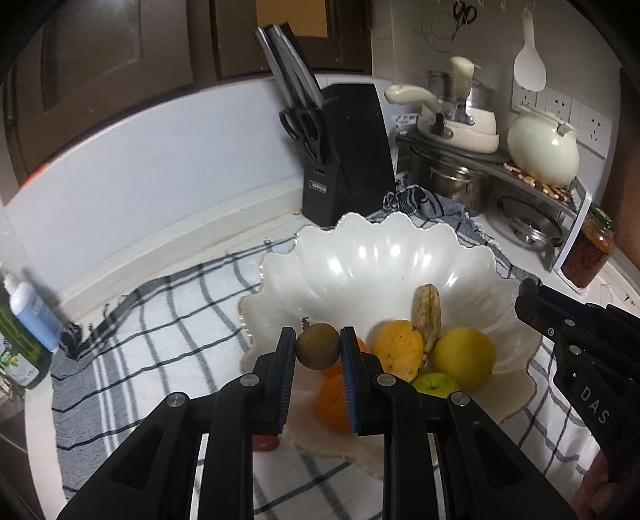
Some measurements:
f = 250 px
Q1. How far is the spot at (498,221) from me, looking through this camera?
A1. about 41.5 centimetres

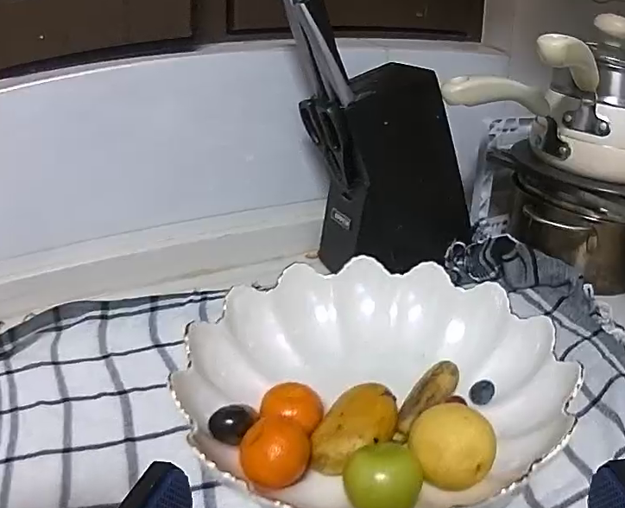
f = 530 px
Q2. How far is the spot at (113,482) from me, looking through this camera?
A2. about 34.1 centimetres

